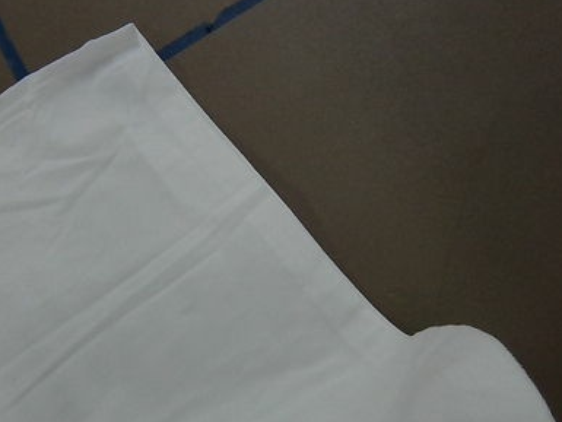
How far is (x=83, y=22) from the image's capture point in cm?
48.4

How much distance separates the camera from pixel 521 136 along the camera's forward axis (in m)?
0.385

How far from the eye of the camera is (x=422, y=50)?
41.7cm

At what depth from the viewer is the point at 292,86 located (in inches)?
16.86

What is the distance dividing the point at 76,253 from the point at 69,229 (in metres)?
0.017

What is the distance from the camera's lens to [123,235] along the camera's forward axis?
16.32 inches

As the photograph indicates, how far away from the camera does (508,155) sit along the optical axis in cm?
38.3

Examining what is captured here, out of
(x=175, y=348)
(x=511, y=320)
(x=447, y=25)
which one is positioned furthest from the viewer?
(x=447, y=25)

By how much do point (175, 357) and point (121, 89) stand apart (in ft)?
0.601

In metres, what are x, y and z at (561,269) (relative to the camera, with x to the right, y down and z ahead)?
(0.150, 0.031, 0.355)

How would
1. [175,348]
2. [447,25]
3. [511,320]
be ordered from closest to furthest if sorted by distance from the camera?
[511,320], [175,348], [447,25]

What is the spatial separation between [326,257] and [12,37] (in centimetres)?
28.7

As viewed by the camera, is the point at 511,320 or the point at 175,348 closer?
the point at 511,320

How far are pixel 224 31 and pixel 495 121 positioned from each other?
186mm

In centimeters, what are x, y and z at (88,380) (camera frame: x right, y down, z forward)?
(-11.1, 9.7, 38.7)

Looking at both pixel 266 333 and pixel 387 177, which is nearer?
pixel 266 333

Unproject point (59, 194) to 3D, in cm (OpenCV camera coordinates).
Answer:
(-14.1, -1.0, 43.5)

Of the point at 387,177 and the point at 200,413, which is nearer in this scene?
the point at 200,413

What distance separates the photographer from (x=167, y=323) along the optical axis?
1.273 ft

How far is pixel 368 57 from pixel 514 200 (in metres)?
0.128

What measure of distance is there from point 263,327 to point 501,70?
20.6 cm

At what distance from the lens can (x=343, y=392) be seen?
352mm

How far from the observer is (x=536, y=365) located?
341 mm
